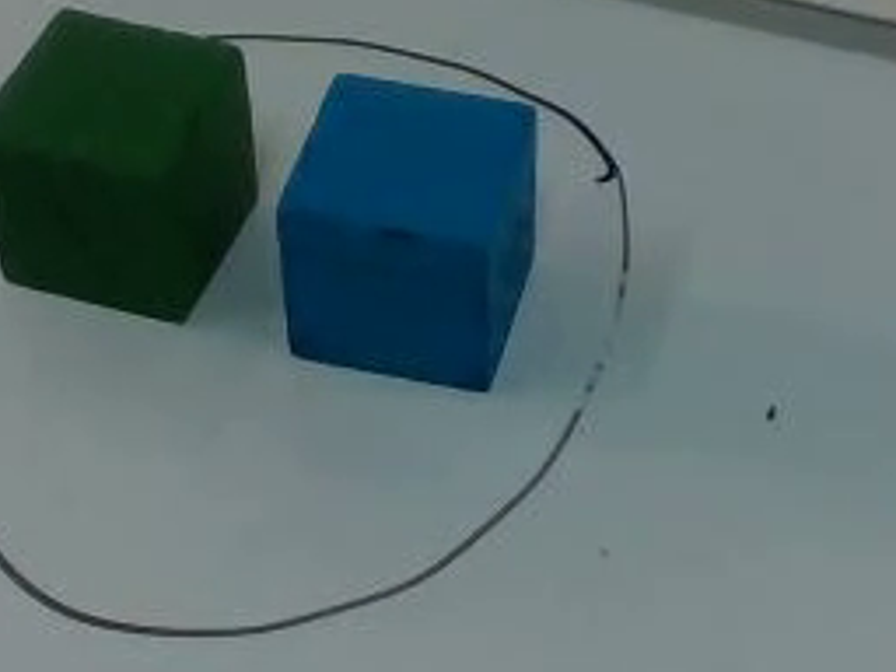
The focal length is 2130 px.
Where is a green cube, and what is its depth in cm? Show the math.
Location: (110, 159)
Edge pixels: (83, 300), (144, 26)
Size in the image = √((144 - 83)² + (300 - 26)²) = 281 px
Actual size ≈ 6.7 cm
Depth = focal length × actual size / size in the image = 2130 × 6.7 / 281 = 50.8 cm
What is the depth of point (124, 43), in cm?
50.7
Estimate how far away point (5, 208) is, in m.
0.496
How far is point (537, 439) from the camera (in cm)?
49.3
